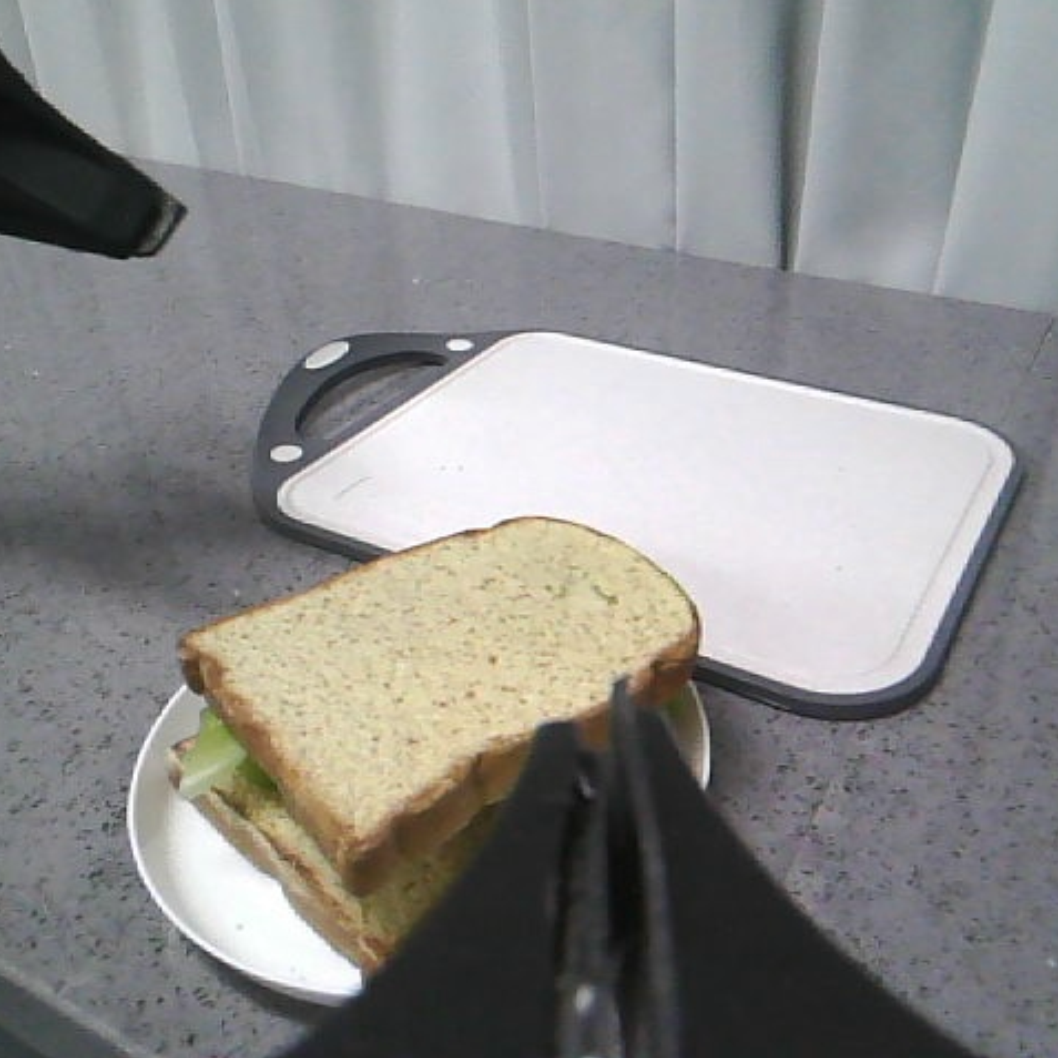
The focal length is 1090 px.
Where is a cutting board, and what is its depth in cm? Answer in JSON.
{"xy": [823, 522], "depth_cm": 49.1}
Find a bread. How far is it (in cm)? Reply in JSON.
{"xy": [391, 688], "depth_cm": 31.6}
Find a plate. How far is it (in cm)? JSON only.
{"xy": [222, 903], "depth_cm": 32.6}
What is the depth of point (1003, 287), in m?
0.714
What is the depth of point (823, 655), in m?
0.412
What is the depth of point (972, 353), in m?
0.657
